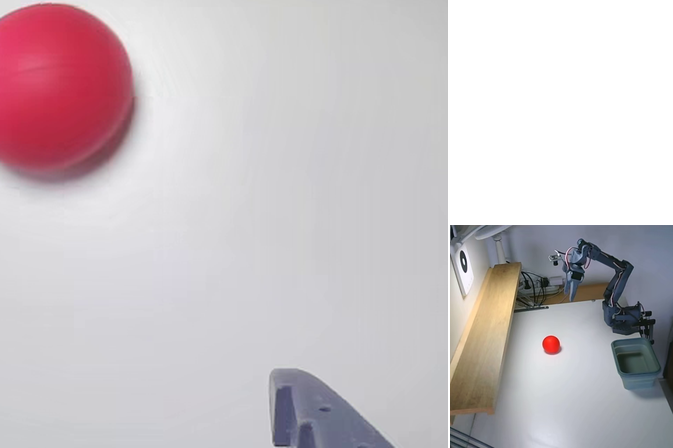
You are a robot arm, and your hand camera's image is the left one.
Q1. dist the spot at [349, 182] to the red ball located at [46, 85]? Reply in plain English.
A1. The direct distance between the spot at [349, 182] and the red ball located at [46, 85] works out to 11.8 centimetres.

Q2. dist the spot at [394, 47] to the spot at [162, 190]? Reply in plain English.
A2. The direct distance between the spot at [394, 47] and the spot at [162, 190] works out to 10.6 centimetres.

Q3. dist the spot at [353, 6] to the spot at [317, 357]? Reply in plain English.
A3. The direct distance between the spot at [353, 6] and the spot at [317, 357] works out to 13.7 centimetres.

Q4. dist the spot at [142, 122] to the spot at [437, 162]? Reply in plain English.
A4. The direct distance between the spot at [142, 122] and the spot at [437, 162] works out to 11.2 centimetres.

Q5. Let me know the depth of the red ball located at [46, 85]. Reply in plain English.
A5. The camera sees the red ball located at [46, 85] at a depth of 22.5 centimetres.

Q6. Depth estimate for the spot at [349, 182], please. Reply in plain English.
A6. The camera is separated from the spot at [349, 182] by 28.2 centimetres.

